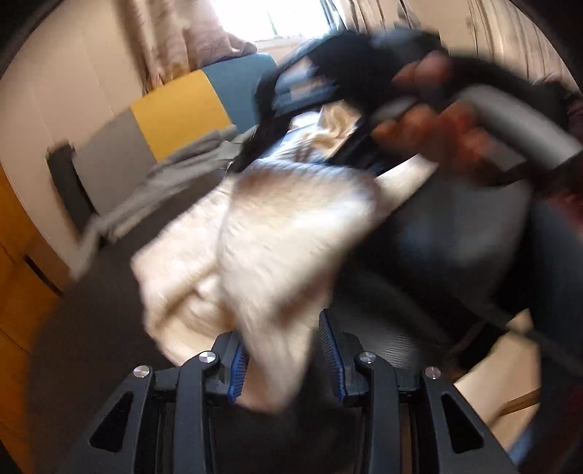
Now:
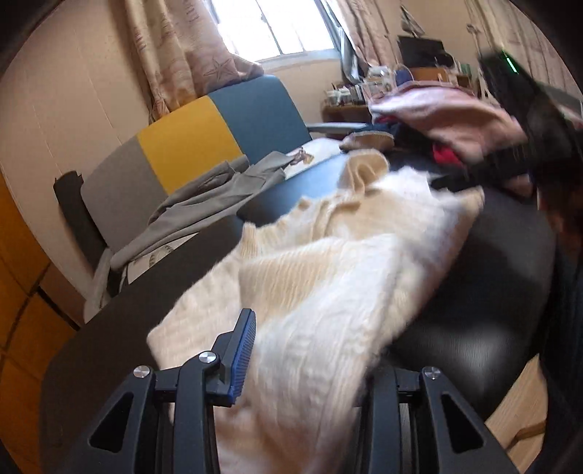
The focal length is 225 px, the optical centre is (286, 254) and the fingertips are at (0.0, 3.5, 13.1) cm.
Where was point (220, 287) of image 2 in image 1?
[204, 211]
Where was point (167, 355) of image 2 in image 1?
[149, 270]
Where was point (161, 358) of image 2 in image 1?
[144, 275]
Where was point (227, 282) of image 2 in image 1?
[211, 208]
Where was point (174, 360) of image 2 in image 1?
[157, 275]
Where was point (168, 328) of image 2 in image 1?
[152, 249]
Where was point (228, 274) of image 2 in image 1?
[211, 202]
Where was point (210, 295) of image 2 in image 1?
[195, 218]
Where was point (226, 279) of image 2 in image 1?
[209, 205]
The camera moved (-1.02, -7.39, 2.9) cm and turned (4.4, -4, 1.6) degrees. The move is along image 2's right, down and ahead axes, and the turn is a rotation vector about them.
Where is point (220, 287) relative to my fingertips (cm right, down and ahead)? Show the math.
Same point in image 1: (204, 211)
Lens distortion: small
Without the rotation = (204, 211) rotated by (-4.4, 4, -1.6) degrees = (221, 231)
Shift in y = 231 - 287 = -56 px
Pixels from centre = 231 - 254 = -23 px
Depth = (focal length * move down - pixels from centre * move ahead) / shift = (225 * (-7.39) - (-23) * 2.9) / (-56) = (-1662.75 - (-66.7)) / (-56) = -1596.05 / (-56) = 28.5 cm
Right of the camera: about -8.6 cm
Down from the camera: about 4.4 cm
From the fingertips = (right, down, depth) - fingertips = (-8.6, 4.4, 28.5) - (0.0, 3.5, 13.1) = (-8.6, 0.9, 15.4) cm
If I closed now, would that point be between the fingertips? no
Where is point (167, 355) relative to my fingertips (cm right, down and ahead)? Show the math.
Same point in image 1: (149, 270)
Lens distortion: too large to triangulate
Depth by eye: about 21.1 cm
Right of the camera: about -13.6 cm
Down from the camera: about 11.5 cm
From the fingertips = (right, down, depth) - fingertips = (-13.6, 11.5, 21.1) - (0.0, 3.5, 13.1) = (-13.6, 8.0, 8.0) cm
If I closed now, would that point be between the fingertips? no
